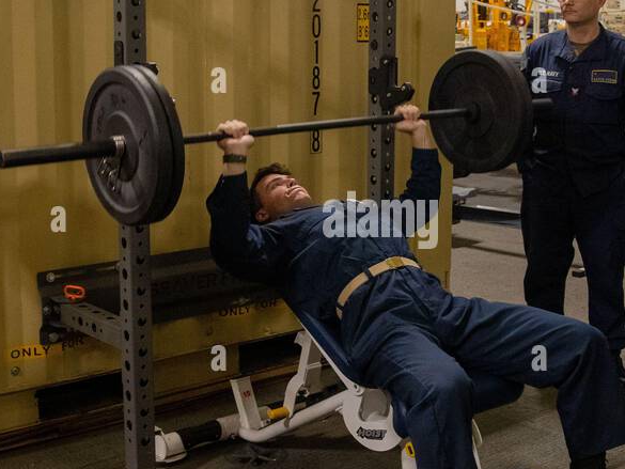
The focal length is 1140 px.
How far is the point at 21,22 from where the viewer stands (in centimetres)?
355

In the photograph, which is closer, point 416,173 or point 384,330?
point 384,330

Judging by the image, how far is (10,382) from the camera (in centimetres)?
367

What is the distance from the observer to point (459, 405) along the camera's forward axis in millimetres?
2705

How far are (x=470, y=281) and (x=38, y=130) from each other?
3071mm

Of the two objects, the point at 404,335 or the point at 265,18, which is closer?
the point at 404,335

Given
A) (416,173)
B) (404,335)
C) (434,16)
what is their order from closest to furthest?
(404,335)
(416,173)
(434,16)

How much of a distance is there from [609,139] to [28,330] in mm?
2119

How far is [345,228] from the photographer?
3.24 meters

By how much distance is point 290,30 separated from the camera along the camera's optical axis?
413 cm

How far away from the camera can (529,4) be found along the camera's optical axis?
11.1 meters

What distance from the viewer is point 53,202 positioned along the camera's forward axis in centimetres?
368

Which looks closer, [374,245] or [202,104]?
[374,245]

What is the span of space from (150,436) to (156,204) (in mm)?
742

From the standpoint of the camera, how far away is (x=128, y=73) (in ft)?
9.25

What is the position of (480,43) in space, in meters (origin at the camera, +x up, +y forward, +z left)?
(1.77, 10.56, -1.56)

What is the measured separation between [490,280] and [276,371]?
2031 mm

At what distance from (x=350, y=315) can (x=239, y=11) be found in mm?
1391

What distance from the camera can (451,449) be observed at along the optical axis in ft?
8.74

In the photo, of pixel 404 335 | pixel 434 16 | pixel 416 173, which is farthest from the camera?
pixel 434 16

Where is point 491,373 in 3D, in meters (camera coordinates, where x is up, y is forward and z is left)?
(-0.37, 3.04, -0.48)

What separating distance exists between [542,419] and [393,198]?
3.13 ft

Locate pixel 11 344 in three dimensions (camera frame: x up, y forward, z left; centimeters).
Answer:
(-35, 365, 95)
